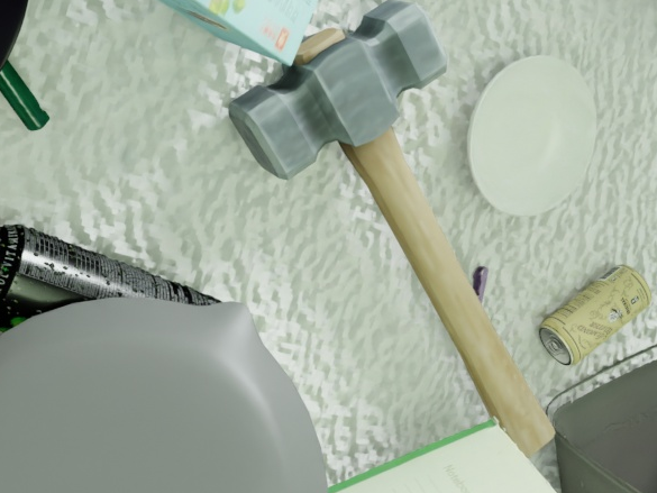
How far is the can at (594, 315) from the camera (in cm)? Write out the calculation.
Opposite edges: (547, 352), (642, 276)
Physical size ~ 8.8 cm
Size in the image = sqrt((642 - 547)**2 + (352 - 276)**2) = 122 px
Focal length ~ 1030 px
Depth = focal length * physical size / size in the image = 1030 * 8.8 / 122 = 74.3 cm
